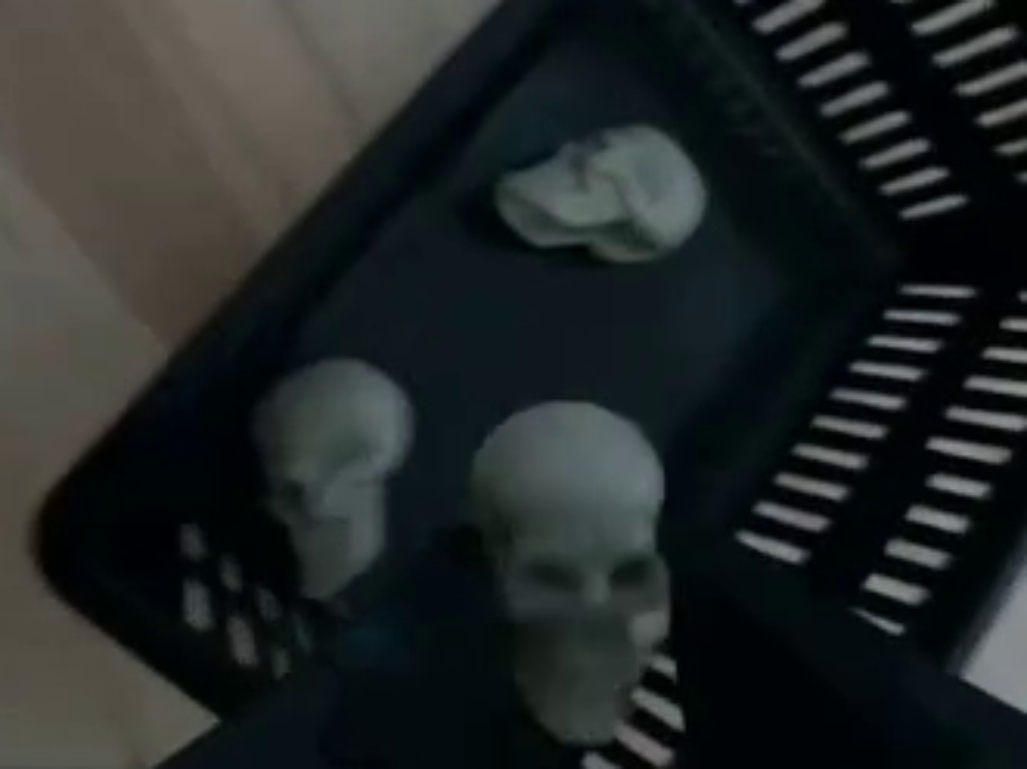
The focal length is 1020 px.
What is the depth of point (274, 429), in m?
0.15
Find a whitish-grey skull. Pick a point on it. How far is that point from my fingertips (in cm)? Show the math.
Where the fingertips would meet: at (575, 562), depth ≈ 10.9 cm
Whitish-grey skull: at (330, 423), depth ≈ 15.1 cm
Ahead = object depth - fingertip depth = 15.1 - 10.9 = 4.2 cm
Right of the fingertips ≈ -3.2 cm
Down from the fingertips ≈ -1.4 cm
Straight-line distance = √(ahead² + right² + down²) = √(4.2² + (-3.2)² + (-1.4)²) = 5.5 cm
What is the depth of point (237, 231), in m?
0.16
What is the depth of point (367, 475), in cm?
15.3
